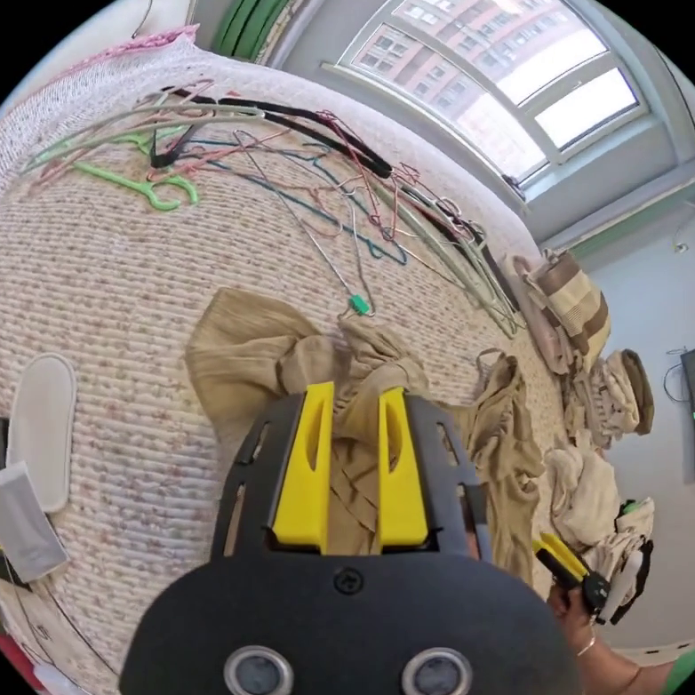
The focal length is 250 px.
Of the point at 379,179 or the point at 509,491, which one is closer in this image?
the point at 509,491

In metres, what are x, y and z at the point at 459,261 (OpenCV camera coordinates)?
(0.240, -0.192, 0.499)

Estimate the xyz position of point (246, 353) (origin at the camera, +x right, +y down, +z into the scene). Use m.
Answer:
(-0.094, 0.003, 0.223)

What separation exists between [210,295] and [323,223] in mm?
204

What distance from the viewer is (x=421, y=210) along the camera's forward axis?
0.51m

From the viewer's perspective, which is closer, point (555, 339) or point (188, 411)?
point (188, 411)

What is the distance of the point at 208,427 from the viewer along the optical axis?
0.639 feet

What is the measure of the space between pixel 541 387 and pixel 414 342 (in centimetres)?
48.1

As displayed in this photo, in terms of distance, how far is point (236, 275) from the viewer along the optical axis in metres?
0.26

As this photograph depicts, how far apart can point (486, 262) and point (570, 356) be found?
1.187 ft

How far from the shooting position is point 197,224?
26.0cm

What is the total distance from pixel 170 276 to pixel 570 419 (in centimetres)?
99.6

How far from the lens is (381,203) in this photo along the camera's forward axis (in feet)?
1.50

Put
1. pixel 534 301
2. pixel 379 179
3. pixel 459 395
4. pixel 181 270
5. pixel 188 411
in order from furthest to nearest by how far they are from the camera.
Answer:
pixel 534 301 > pixel 379 179 > pixel 459 395 > pixel 181 270 > pixel 188 411

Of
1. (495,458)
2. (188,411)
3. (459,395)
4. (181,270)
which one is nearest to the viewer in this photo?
(188,411)

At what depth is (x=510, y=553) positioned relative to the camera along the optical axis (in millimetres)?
293

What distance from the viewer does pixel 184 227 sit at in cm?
25.0

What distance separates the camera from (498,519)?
27.7cm

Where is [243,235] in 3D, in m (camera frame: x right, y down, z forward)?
(-0.128, -0.141, 0.284)

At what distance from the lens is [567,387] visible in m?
0.61

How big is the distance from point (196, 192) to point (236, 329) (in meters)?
0.22

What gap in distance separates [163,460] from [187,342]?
0.11m
